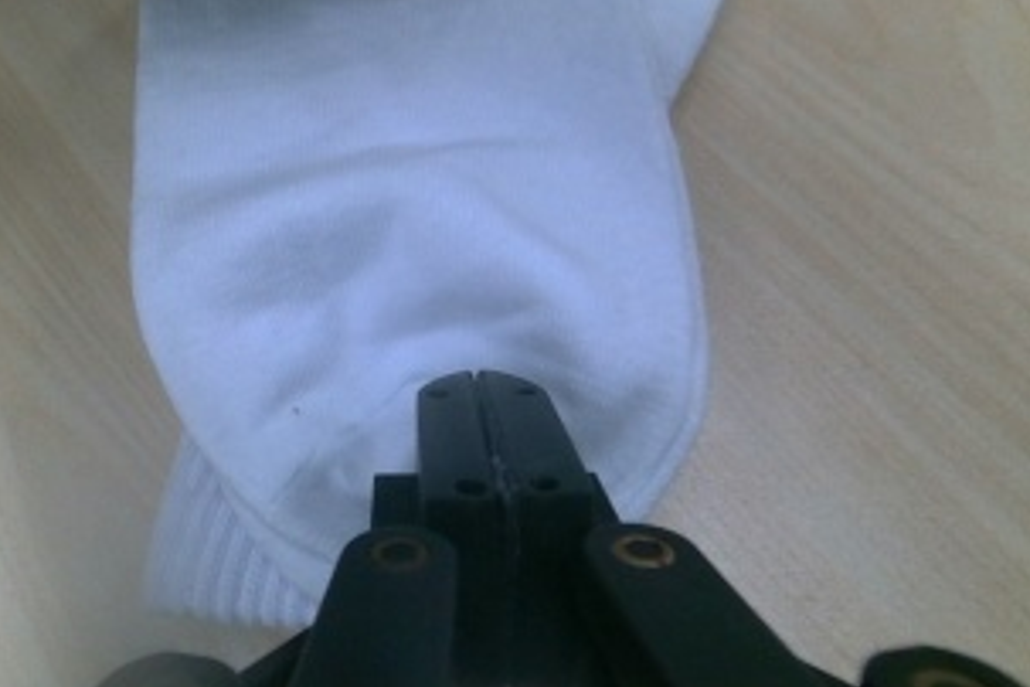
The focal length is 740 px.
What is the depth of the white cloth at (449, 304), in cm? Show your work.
True size ≈ 9.2 cm
Edge pixels: (137, 304), (698, 304)
Size in pixels = 698 - 137 = 561 px
Depth = focal length × true size / size in pixels = 740 × 9.2 / 561 = 12.1 cm
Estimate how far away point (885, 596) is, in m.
0.116
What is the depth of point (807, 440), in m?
0.122
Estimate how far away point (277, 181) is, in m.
0.127
